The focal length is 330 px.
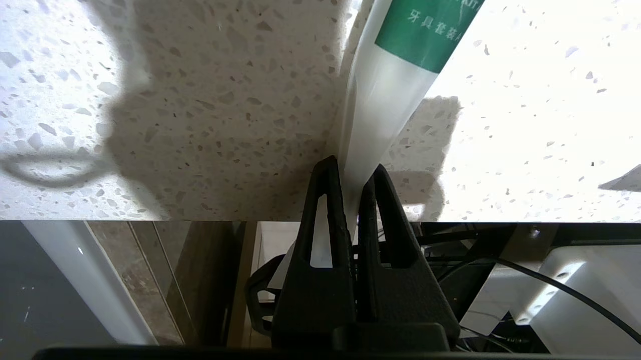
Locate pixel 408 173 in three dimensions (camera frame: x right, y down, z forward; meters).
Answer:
(0.037, -0.004, 0.138)

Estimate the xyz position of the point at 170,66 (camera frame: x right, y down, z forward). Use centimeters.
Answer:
(-4.8, -3.7, 10.4)

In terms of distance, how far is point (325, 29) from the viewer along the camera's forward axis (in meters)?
0.099

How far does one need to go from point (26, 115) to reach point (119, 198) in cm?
4.3

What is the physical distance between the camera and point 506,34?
0.337ft

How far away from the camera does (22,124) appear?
0.375 feet

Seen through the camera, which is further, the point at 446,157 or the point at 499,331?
the point at 499,331

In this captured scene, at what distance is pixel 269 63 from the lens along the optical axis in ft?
0.344

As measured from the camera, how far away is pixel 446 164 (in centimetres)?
13.5

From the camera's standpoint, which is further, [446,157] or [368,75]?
[446,157]

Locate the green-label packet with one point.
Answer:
(385, 95)

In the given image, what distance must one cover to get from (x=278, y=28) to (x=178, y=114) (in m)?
0.047

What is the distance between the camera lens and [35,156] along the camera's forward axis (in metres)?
0.123

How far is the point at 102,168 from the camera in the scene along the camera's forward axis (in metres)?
0.128

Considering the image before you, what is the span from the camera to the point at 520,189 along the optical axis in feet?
0.482

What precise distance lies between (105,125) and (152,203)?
0.039 meters

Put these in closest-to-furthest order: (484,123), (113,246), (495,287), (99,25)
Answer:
(99,25)
(484,123)
(495,287)
(113,246)

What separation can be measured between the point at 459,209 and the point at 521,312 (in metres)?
0.311
